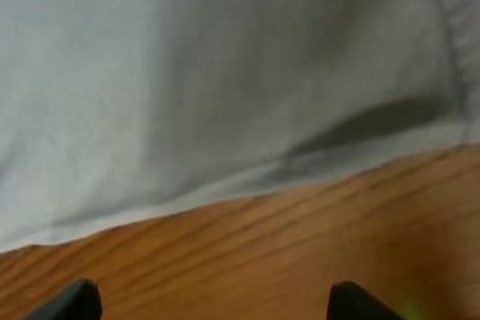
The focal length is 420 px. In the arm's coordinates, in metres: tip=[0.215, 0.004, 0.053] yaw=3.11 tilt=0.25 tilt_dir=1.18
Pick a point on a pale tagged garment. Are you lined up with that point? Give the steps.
Pale tagged garment: pixel (83, 77)
Spot straight below the gripper: (229, 143)
Offset right in the image ≈ -0.048 m
Offset up in the image ≈ 0.022 m
Image right, in the arm's axes = (cos(yaw), sin(yaw)) = (cos(3.11), sin(3.11)) = (-1.000, 0.032)
Image up, in the arm's axes = (-sin(yaw), cos(yaw)) = (-0.032, -1.000)
Move = offset right * image right + offset up * image up = -0.048 * (-1.000, 0.032) + 0.022 * (-0.032, -1.000) = (0.047, -0.024) m
Goal = tip + move = (0.215, 0.004) + (0.047, -0.024) = (0.262, -0.020) m
Length of the move = sqrt(0.047^2 + (-0.024)^2) = 0.053 m
Lined up (within 0.02 m)? 0.053 >= 0.02, so no
